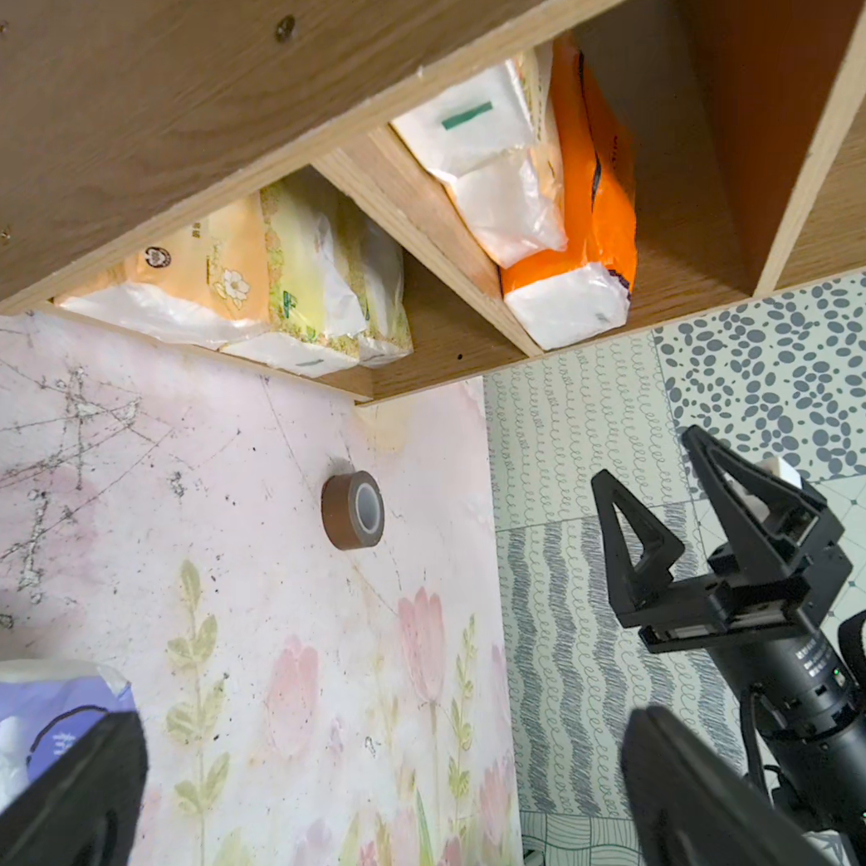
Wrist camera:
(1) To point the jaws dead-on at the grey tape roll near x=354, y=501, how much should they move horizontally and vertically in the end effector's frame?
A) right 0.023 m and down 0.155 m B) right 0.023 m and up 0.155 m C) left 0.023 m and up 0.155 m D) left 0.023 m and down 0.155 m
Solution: D
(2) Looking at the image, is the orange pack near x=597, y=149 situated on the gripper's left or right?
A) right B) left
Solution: A
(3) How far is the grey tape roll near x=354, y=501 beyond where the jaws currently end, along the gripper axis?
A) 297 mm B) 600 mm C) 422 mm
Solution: A
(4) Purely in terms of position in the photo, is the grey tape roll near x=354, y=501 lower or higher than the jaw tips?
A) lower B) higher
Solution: B
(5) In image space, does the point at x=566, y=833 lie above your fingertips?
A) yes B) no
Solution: B
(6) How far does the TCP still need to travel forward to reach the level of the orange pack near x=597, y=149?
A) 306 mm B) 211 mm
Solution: A
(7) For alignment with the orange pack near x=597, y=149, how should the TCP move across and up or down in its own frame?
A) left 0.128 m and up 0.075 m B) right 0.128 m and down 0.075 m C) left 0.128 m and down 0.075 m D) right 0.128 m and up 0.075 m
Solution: D
